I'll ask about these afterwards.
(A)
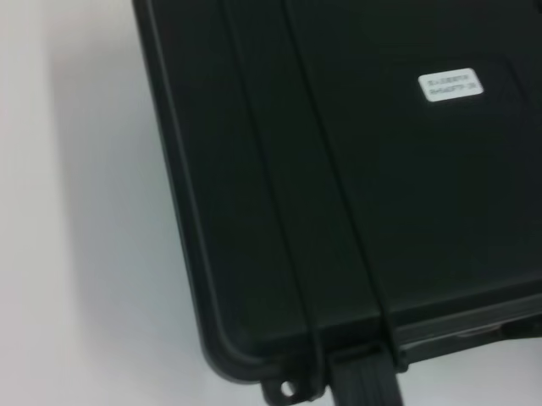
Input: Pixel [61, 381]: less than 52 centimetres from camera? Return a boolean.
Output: true
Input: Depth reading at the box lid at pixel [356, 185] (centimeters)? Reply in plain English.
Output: It's about 19.0 centimetres away.
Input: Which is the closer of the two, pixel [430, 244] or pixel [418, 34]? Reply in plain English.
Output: Pixel [430, 244] is nearer the lens.
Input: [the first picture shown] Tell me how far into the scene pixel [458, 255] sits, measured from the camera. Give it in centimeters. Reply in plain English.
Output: It's 18.3 centimetres away.
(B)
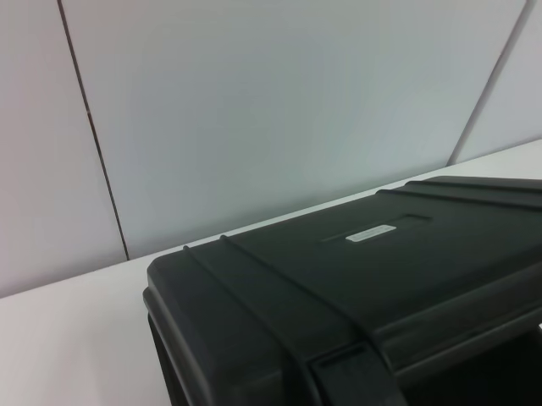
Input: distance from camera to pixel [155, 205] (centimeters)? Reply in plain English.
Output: The camera is 43.9 centimetres from pixel [155, 205].
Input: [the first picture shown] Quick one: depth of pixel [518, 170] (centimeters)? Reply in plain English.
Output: It's 19.9 centimetres away.
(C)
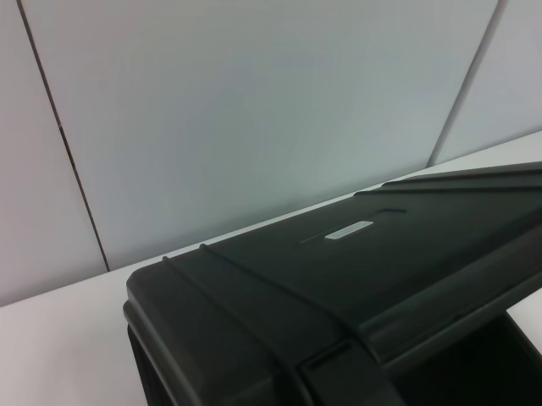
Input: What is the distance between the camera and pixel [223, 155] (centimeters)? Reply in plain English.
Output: 43.0 centimetres, roughly.
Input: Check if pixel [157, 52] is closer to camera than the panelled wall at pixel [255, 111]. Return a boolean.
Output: true
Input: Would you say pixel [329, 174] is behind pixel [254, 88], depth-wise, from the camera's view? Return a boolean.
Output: true
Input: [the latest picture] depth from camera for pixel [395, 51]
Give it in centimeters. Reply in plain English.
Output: Looks like 43.8 centimetres.
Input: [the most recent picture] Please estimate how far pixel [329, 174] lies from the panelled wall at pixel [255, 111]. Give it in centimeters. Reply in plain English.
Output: That's roughly 13.6 centimetres.
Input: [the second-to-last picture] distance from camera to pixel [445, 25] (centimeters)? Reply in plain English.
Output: I'd estimate 43.0 centimetres.
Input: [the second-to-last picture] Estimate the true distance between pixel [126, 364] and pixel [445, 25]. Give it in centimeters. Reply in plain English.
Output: About 37.2 centimetres apart.
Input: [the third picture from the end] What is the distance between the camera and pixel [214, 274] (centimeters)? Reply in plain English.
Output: Depth: 17.3 centimetres.
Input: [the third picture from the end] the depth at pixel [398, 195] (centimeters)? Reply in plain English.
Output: I'd estimate 18.9 centimetres.
